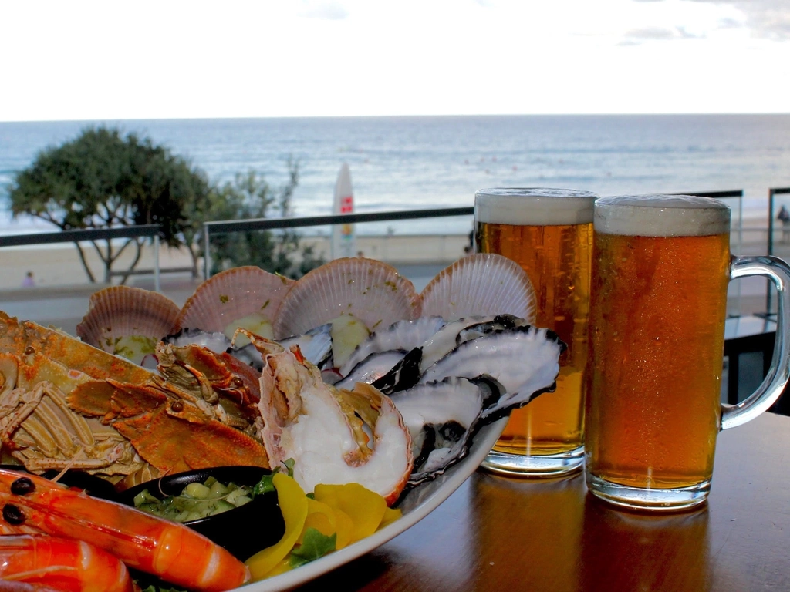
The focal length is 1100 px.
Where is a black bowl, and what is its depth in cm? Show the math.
Pixel: (232, 522)
Opposite edges: (131, 487), (285, 529)
Apparent size = √((285 − 131)² + (529 − 487)²) = 160 px
Real size ≈ 6.6 cm
Distance = focal length × real size ÷ apparent size = 1100 × 6.6 ÷ 160 = 45.4 cm
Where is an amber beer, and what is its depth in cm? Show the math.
Pixel: (656, 341)
Opposite edges: (647, 488), (666, 199)
Apparent size = √((666 − 647)² + (488 − 199)²) = 290 px
Real size ≈ 13.8 cm
Distance = focal length × real size ÷ apparent size = 1100 × 13.8 ÷ 290 = 52.3 cm
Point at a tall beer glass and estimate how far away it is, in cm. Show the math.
Pixel: (558, 309)
Opposite edges: (541, 189), (551, 475)
Apparent size = √((551 − 541)² + (475 − 189)²) = 286 px
Real size ≈ 15.2 cm
Distance = focal length × real size ÷ apparent size = 1100 × 15.2 ÷ 286 = 58.5 cm
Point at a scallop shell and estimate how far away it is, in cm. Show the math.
Pixel: (349, 297)
Opposite edges: (281, 307), (413, 287)
Apparent size = √((413 − 281)² + (307 − 287)²) = 134 px
Real size ≈ 7.8 cm
Distance = focal length × real size ÷ apparent size = 1100 × 7.8 ÷ 134 = 64.0 cm
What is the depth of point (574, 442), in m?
0.593
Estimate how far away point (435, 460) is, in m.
0.512
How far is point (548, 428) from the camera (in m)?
0.585
